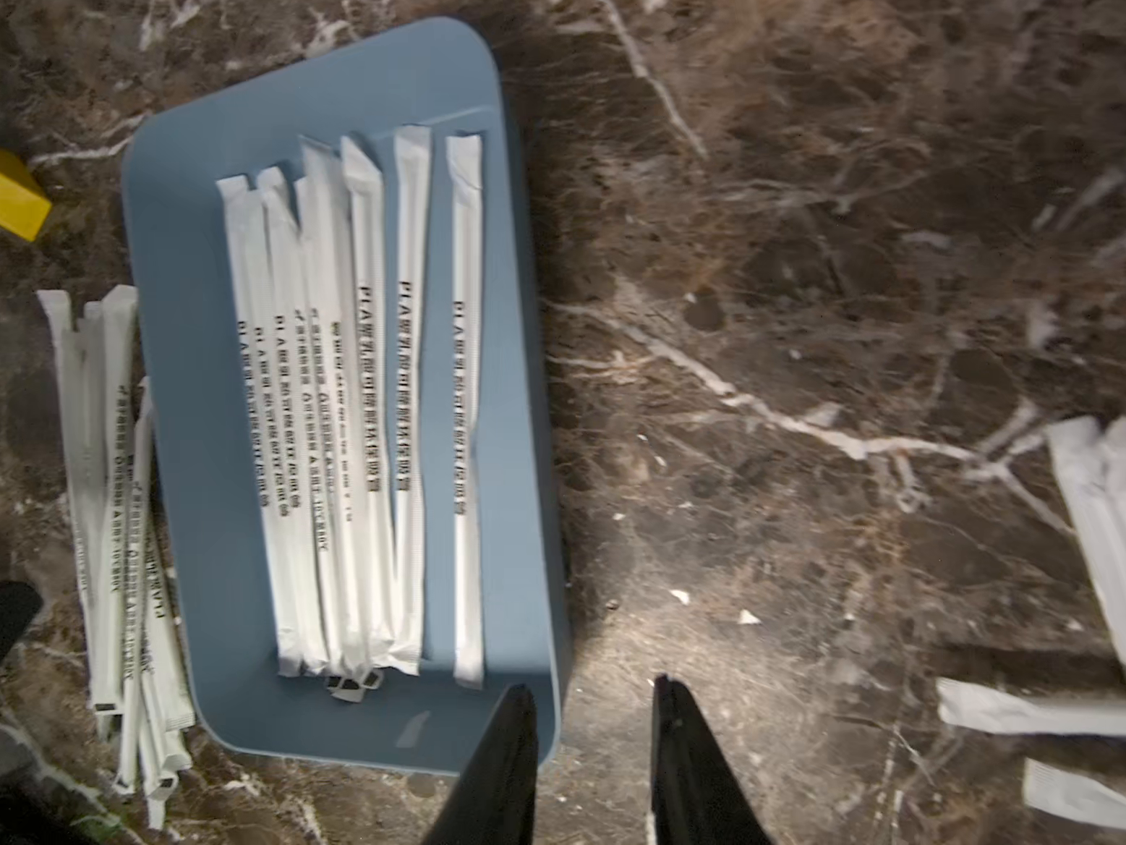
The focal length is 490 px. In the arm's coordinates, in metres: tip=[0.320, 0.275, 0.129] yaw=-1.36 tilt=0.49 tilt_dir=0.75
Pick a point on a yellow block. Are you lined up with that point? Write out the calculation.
Yellow block: at (10, 204)
Where the gripper would land: (666, 537)
Gap right in the image ≈ -0.381 m
Gap up in the image ≈ 0.159 m
Image right, in the arm's axes = (cos(yaw), sin(yaw)) = (cos(-1.36), sin(-1.36)) = (0.209, -0.978)
Image up, in the arm's axes = (-sin(yaw), cos(yaw)) = (0.978, 0.209)
Move = gap right · image right + gap up · image up = -0.381 · (0.209, -0.978) + 0.159 · (0.978, 0.209) = (0.076, 0.406) m
New position = tip + move = (0.320, 0.275) + (0.076, 0.406) = (0.396, 0.681) m
Distance to move = √(0.076² + 0.406²) = 0.413 m
Lined up (within 0.02 m)? 0.413 ≥ 0.02, so no
